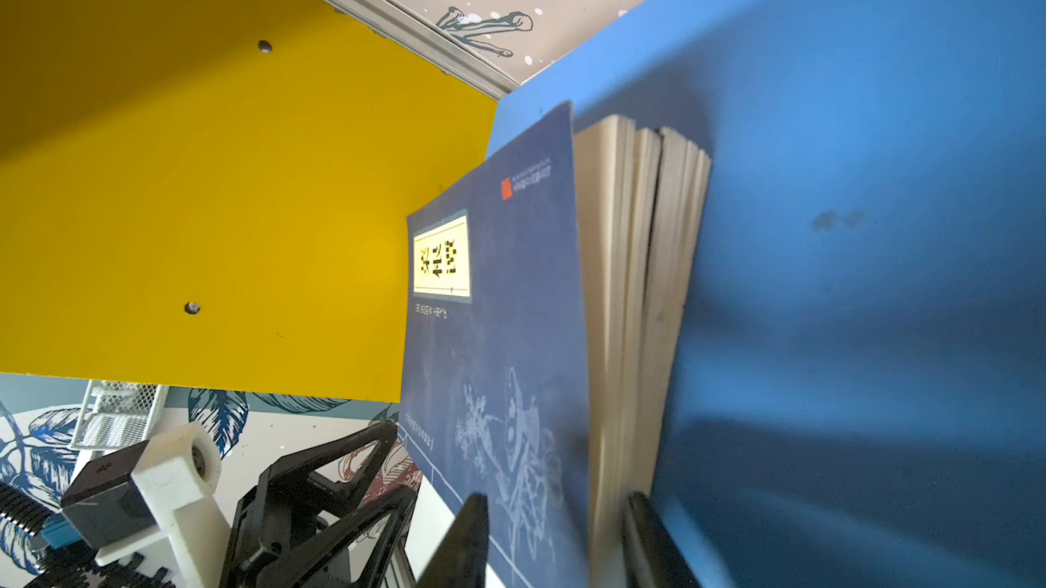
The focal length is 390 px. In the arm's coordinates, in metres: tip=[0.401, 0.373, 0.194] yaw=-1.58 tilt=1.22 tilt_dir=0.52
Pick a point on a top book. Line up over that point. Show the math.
Top book: pixel (554, 246)
Where the gripper would land: (565, 511)
Gap right in the picture ≈ 0.017 m (measured in the arm's xy plane; from this camera angle, the point appears left of the landing spot)
Gap up in the picture ≈ 0.057 m
Picture right, in the arm's axes = (cos(yaw), sin(yaw)) = (cos(-1.58), sin(-1.58)) = (-0.009, -1.000)
Picture up, in the arm's axes = (-sin(yaw), cos(yaw)) = (1.000, -0.009)
Move = gap right · picture right + gap up · picture up = 0.017 · (-0.009, -1.000) + 0.057 · (1.000, -0.009) = (0.057, -0.018) m
New position = tip + move = (0.401, 0.373) + (0.057, -0.018) = (0.458, 0.355) m
Length of the move = √(0.057² + (-0.018)²) = 0.060 m
Already lined up (within 0.02 m)? 0.060 ≥ 0.02, so no
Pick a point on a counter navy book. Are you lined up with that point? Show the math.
Counter navy book: pixel (493, 416)
Where the gripper would land: (565, 511)
Gap right in the picture ≈ -0.035 m
Gap up in the picture ≈ 0.027 m
Picture right, in the arm's axes = (cos(yaw), sin(yaw)) = (cos(-1.58), sin(-1.58)) = (-0.009, -1.000)
Picture up, in the arm's axes = (-sin(yaw), cos(yaw)) = (1.000, -0.009)
Move = gap right · picture right + gap up · picture up = -0.035 · (-0.009, -1.000) + 0.027 · (1.000, -0.009) = (0.027, 0.035) m
New position = tip + move = (0.401, 0.373) + (0.027, 0.035) = (0.428, 0.408) m
Length of the move = √(0.027² + 0.035²) = 0.044 m
Lined up (within 0.02 m)? 0.044 ≥ 0.02, so no
